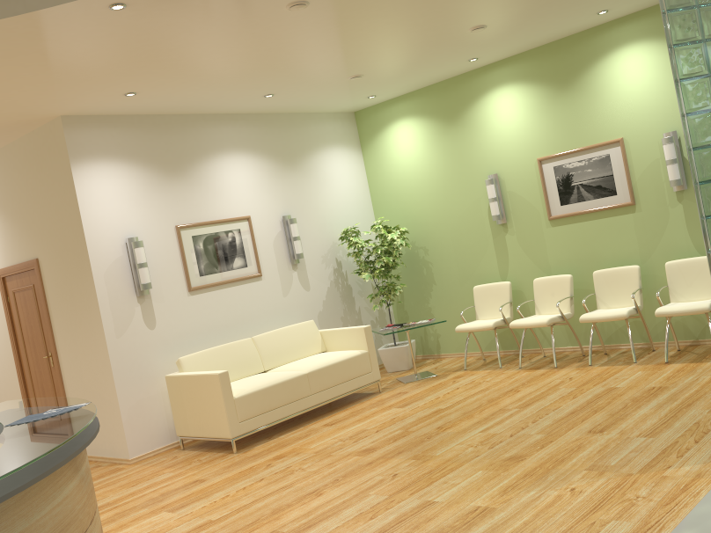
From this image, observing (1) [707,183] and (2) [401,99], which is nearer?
(1) [707,183]

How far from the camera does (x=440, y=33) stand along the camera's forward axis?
7.01 meters

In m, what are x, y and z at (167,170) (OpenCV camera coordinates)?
(-1.95, -1.00, 8.10)

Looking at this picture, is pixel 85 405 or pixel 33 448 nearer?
pixel 33 448

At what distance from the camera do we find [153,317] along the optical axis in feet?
25.5

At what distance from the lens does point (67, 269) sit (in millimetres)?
7684

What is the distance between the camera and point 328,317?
9.50 metres

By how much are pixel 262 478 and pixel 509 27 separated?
15.1 ft

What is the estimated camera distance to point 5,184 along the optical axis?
327 inches

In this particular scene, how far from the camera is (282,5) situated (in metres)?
5.37

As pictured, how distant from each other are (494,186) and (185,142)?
3.48m

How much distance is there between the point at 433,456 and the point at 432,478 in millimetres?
502

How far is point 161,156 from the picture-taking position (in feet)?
26.5

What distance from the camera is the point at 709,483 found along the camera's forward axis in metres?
4.22

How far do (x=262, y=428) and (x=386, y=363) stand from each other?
8.65 ft

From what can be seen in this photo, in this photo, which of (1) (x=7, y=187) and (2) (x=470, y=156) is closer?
(1) (x=7, y=187)

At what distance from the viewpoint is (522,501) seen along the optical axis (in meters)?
4.49

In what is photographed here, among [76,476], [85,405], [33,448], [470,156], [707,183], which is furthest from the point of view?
[470,156]

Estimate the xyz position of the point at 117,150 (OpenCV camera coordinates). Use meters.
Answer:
(-2.35, -1.14, 7.70)

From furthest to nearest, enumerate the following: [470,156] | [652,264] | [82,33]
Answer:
[470,156] → [652,264] → [82,33]

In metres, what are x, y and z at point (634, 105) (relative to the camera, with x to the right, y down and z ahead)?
(2.80, -1.62, 7.79)

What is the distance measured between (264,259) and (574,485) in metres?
5.07

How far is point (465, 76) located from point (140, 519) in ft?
19.7
